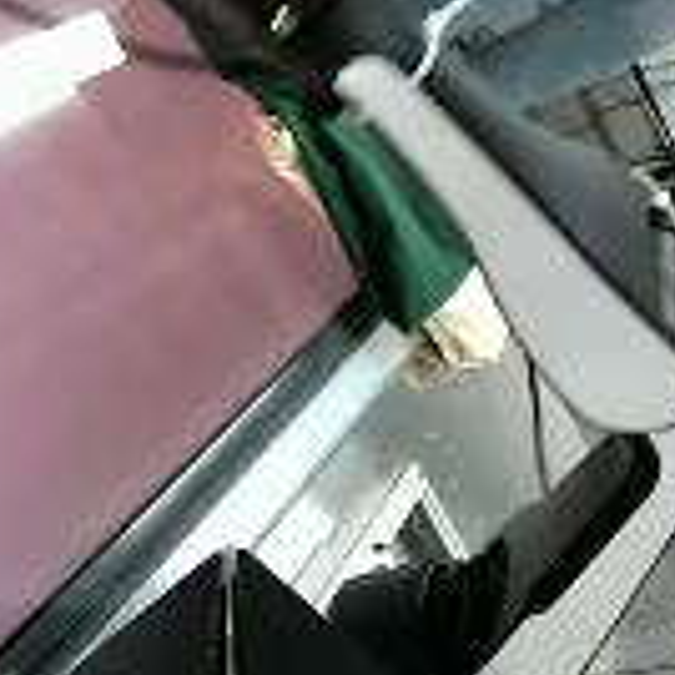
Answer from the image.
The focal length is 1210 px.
- I want to know how far pixel x=214, y=133 is from the camera. Measure in centimetres.
- 87.8 centimeters
- When you look at this picture and think about how far things are from the camera, which would you say is nearer, pixel x=209, y=88 or pixel x=546, y=571?
- pixel x=546, y=571
- Camera-to-pixel x=17, y=637 range in centimetres?
- 59.7 centimeters
- Does pixel x=57, y=334 or pixel x=531, y=455 sit farther from the camera?
- pixel x=531, y=455
- For the log: distance between pixel x=546, y=571 and pixel x=209, y=88 in centimetres?
- 42.8 centimeters
- Quick one: depth of pixel x=12, y=143 in centimetres?
- 69.8 centimeters
